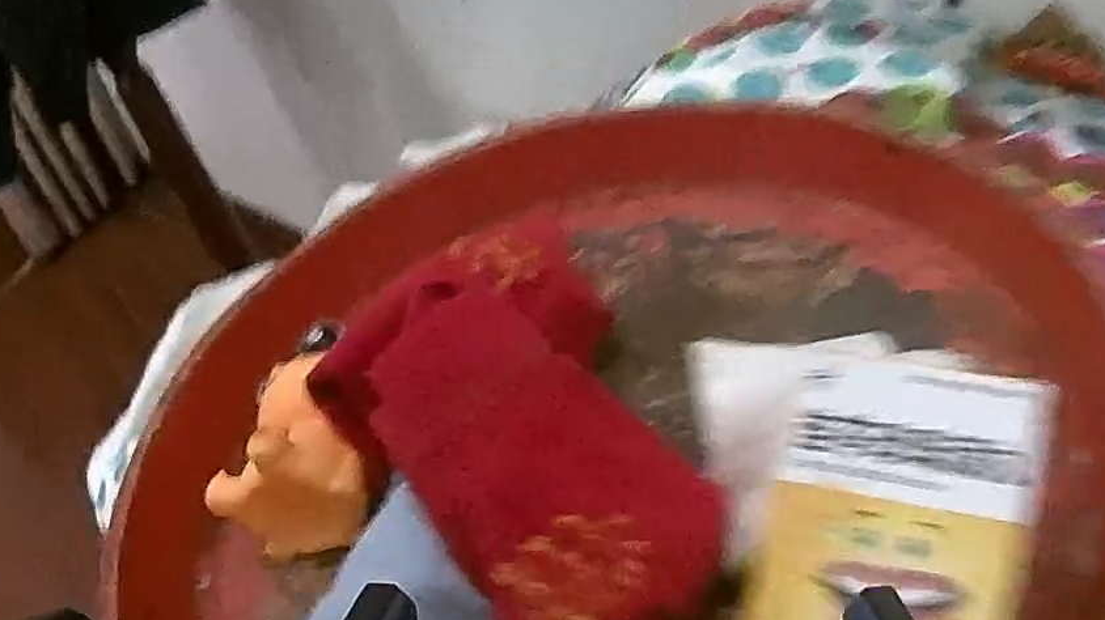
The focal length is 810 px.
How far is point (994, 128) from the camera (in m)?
0.322
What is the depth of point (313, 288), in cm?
32.0
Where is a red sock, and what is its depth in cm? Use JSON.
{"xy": [589, 540], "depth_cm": 17.6}
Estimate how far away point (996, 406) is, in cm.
14.6
